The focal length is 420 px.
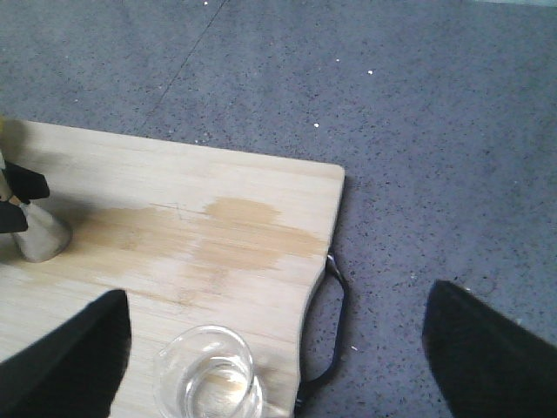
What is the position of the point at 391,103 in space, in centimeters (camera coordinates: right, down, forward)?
(11.1, -9.8, 43.5)

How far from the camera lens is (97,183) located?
0.371 m

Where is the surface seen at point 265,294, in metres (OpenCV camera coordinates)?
(-0.012, 0.066, 0.294)

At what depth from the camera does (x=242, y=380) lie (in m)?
0.260

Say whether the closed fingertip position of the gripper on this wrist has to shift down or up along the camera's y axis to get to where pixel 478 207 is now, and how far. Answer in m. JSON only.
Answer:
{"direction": "up", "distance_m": 0.025}

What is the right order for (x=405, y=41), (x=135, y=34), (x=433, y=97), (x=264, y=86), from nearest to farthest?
(x=433, y=97), (x=264, y=86), (x=405, y=41), (x=135, y=34)

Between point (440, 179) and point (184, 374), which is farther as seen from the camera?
point (440, 179)

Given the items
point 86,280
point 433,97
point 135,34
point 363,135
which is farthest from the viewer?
point 135,34

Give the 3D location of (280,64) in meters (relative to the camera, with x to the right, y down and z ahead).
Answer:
(-0.001, -0.156, 0.491)

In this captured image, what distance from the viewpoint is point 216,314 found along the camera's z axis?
288 mm

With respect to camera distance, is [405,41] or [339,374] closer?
[339,374]

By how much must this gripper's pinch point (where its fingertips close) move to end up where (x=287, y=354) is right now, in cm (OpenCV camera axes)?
(0.3, 6.5, 15.0)

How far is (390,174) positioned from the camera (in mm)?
377

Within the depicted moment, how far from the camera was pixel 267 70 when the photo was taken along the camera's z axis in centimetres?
48.5

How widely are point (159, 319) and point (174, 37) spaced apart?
1.260 ft

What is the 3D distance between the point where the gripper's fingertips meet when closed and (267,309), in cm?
17.5

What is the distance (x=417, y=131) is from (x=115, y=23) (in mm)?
424

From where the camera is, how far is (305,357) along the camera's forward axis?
0.283 m

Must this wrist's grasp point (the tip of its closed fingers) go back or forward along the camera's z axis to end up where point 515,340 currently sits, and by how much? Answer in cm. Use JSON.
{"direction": "back", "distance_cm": 3.4}

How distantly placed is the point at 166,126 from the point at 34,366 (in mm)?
382

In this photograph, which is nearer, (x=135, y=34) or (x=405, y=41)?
(x=405, y=41)

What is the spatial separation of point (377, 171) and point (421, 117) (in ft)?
0.275

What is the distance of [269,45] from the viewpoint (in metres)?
0.515

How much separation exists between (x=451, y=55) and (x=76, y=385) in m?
0.494

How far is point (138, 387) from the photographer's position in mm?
262

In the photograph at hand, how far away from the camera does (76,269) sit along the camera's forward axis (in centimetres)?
31.8

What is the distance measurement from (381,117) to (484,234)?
153mm
